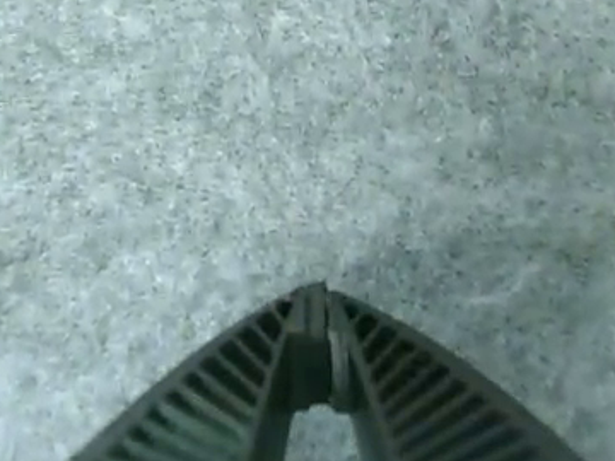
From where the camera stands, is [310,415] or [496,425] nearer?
[496,425]

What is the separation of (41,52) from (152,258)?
5.4cm

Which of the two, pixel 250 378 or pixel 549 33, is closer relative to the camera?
pixel 250 378

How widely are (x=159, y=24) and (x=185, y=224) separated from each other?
0.048 metres

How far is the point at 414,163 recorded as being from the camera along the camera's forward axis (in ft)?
0.553

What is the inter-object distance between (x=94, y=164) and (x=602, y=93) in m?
0.115

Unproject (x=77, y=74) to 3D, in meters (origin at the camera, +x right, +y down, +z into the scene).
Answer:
(-0.050, -0.034, 0.173)

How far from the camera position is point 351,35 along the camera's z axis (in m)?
0.177

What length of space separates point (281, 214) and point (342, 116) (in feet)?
0.086

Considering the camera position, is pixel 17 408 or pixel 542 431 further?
pixel 17 408

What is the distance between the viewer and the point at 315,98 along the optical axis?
0.172 m

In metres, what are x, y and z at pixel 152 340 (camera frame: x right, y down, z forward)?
(-0.030, 0.022, 0.158)

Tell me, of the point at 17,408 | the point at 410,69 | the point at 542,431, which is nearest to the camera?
the point at 542,431

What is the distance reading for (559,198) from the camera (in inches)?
6.57

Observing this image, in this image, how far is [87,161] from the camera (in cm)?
16.7

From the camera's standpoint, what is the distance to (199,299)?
16.0cm

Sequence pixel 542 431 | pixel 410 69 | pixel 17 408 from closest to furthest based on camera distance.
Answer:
pixel 542 431 < pixel 17 408 < pixel 410 69

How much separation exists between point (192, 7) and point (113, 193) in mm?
47

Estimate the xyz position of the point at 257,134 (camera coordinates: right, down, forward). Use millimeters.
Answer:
(-11, -21, 170)

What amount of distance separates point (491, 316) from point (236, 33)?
0.085m

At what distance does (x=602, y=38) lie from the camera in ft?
0.584

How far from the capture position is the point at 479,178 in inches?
6.61

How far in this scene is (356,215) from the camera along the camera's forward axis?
0.542ft
